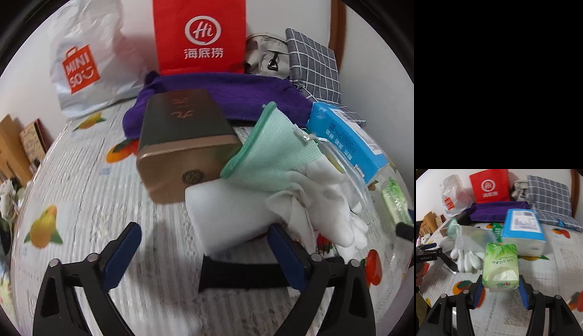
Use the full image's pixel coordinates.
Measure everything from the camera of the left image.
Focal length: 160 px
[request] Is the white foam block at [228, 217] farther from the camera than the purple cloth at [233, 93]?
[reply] no
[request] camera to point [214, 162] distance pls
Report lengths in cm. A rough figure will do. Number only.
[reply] 12
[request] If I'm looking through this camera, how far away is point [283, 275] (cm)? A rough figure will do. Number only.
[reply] 10
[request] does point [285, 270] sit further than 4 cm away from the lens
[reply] yes
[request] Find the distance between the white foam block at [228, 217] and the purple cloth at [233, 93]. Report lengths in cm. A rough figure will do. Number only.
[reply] 31
